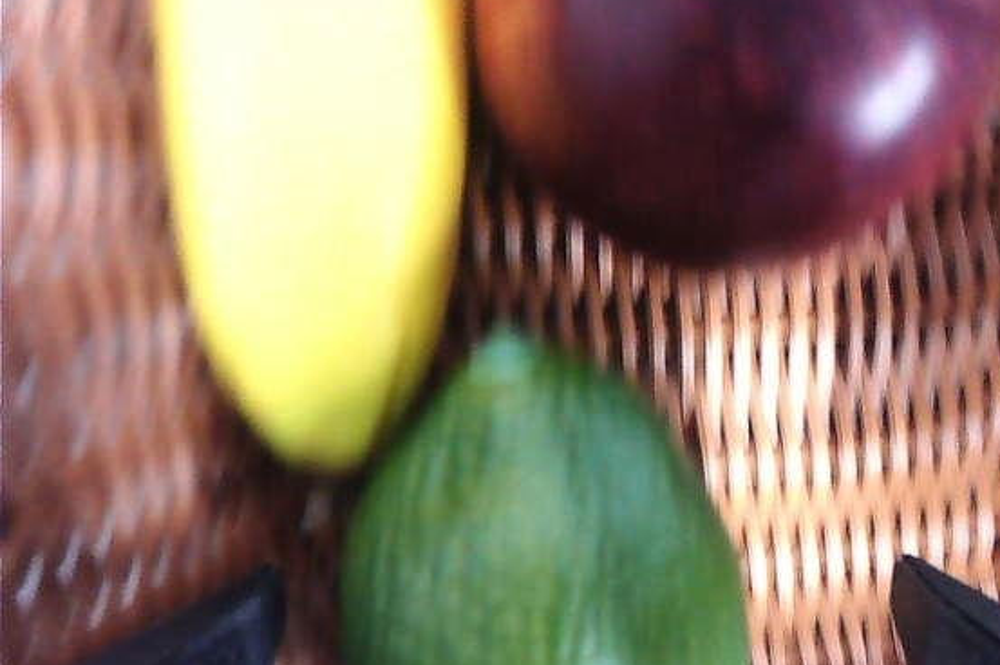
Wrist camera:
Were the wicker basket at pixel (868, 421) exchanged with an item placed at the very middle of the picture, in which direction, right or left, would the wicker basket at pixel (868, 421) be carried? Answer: Left
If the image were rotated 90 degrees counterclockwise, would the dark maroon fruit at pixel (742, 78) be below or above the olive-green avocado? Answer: Above
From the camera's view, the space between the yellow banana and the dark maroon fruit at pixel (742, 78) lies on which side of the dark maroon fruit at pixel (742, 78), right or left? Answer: Left
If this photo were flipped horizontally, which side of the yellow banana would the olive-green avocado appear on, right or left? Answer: Left
